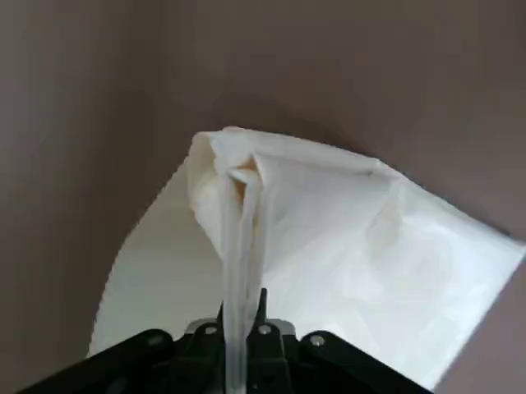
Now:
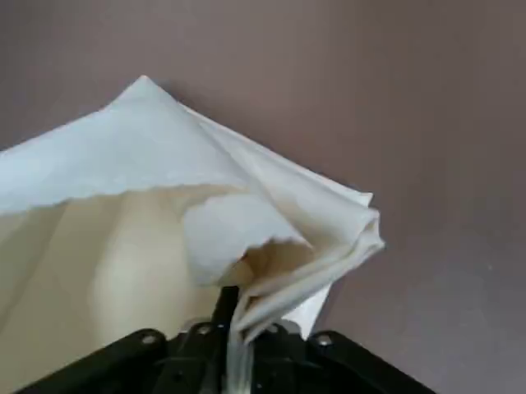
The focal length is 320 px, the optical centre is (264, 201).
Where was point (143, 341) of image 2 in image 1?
on the gripper
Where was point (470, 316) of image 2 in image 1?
out of view
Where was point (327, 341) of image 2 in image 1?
on the gripper
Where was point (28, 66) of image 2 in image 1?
[248, 101]
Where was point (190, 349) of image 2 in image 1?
on the gripper
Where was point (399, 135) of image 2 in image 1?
out of view
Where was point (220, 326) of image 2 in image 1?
on the gripper
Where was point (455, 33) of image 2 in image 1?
out of view
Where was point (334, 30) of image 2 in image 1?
[504, 68]
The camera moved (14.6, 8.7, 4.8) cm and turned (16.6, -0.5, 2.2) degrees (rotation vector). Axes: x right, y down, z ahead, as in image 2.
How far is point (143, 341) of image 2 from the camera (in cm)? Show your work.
Match in image 1: it moves with the camera, so can't triangulate
Depth by eye ≈ 10.2 cm
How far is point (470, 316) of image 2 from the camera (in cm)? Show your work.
Match in image 1: out of view, so can't triangulate
Depth by eye ≈ 22.9 cm
